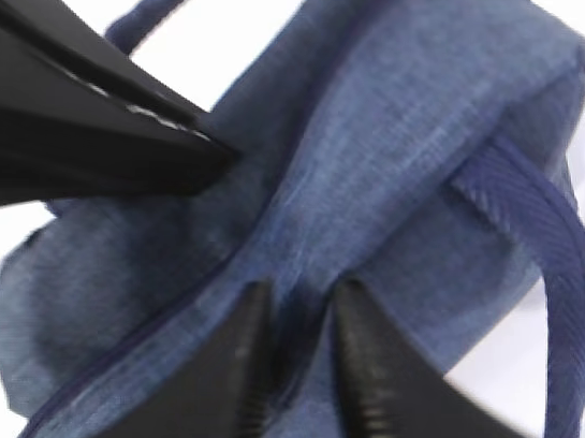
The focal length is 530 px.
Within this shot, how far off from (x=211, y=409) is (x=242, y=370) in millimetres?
10

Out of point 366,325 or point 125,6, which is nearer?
point 366,325

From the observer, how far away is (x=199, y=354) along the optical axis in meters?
0.087

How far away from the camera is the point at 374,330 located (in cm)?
9.3

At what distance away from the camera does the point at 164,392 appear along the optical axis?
0.077 m

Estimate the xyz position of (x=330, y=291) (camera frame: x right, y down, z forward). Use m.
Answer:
(0.008, 0.015, 0.111)

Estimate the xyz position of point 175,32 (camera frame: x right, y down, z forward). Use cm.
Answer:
(-8.0, -12.7, 36.0)

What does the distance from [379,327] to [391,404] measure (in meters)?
0.023

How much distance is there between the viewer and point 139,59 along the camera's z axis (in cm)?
36.0

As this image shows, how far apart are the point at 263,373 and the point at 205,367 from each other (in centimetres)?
1.8

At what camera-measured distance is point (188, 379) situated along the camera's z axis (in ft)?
0.261

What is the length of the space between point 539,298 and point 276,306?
239mm

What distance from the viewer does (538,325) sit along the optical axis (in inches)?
11.82

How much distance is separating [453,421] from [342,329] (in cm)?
3.2

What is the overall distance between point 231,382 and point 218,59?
30.7 centimetres

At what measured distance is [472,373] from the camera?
301 mm

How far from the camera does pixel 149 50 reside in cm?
36.1

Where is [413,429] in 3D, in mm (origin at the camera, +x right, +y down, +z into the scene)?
(15, 26, 66)

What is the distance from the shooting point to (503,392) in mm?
297

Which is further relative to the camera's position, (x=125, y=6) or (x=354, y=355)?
(x=125, y=6)
